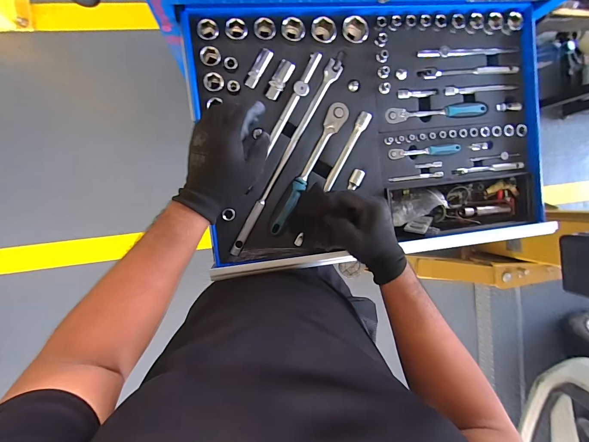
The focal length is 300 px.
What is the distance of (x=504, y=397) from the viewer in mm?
1729

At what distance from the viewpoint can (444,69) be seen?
0.522 meters

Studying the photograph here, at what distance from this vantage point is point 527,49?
0.534 meters

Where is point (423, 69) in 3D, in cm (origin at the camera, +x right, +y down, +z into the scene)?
(22.6, -26.6, 52.1)

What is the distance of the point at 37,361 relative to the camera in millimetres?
292

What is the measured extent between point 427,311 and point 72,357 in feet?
1.351

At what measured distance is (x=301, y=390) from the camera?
0.740 feet

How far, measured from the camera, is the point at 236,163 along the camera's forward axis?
380 mm

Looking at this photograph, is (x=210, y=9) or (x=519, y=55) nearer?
(x=210, y=9)

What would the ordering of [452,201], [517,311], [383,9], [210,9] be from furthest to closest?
1. [517,311]
2. [452,201]
3. [383,9]
4. [210,9]

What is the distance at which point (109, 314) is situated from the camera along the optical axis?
1.016 feet

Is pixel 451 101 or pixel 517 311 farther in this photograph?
pixel 517 311

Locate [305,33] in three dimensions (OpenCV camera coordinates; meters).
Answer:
(0.018, -0.299, 0.474)

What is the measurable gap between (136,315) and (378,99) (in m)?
0.482

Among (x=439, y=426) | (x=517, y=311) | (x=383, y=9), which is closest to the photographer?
(x=439, y=426)

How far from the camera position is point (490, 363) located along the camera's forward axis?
67.16 inches

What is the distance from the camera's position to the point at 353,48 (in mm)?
496

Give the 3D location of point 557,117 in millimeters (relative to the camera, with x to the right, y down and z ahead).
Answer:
(1467, -576, 1652)

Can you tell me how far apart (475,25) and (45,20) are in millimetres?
1764

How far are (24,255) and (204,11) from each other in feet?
5.563

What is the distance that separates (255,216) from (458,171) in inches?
14.73

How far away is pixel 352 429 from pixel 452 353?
239 millimetres

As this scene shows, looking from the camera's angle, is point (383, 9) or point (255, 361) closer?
point (255, 361)
